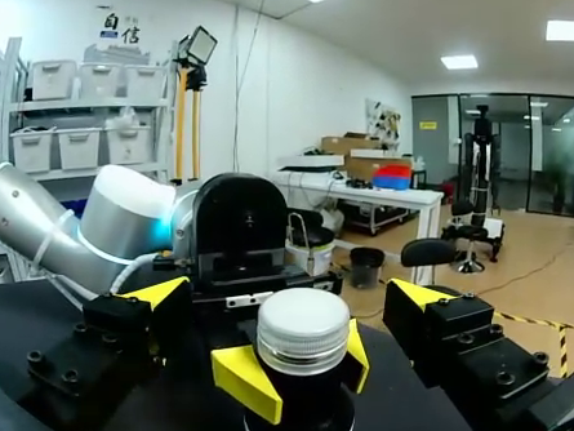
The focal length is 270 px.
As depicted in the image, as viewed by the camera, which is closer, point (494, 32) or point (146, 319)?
point (146, 319)

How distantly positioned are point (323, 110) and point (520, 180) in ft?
12.593

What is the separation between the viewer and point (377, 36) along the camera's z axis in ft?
9.198

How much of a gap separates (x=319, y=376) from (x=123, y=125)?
1610 mm

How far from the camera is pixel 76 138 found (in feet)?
3.726

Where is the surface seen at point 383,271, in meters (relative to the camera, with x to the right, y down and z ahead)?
(0.819, 0.488, 2.185)

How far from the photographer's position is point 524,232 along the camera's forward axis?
2.617 m

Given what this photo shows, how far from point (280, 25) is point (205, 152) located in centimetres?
170.2

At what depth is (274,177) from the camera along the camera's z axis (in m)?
2.427

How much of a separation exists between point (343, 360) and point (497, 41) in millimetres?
4055

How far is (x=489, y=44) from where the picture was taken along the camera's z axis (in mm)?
2285

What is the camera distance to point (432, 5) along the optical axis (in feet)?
6.080

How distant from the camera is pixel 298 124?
2931 mm

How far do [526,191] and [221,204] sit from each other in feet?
17.850

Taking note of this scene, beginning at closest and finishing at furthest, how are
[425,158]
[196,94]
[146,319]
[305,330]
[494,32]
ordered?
[146,319]
[305,330]
[196,94]
[494,32]
[425,158]

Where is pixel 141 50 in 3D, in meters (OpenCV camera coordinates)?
(-1.196, -1.298, 1.666)

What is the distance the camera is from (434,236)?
1821mm

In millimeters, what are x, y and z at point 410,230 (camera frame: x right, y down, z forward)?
(1574, 209, 3215)

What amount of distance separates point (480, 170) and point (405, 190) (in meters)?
1.211

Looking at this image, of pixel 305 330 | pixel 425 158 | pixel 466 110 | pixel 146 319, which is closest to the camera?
pixel 146 319

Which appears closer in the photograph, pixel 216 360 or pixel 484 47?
pixel 216 360

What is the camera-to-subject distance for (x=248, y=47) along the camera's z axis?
2.305 meters

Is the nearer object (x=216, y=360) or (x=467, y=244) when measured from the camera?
(x=216, y=360)
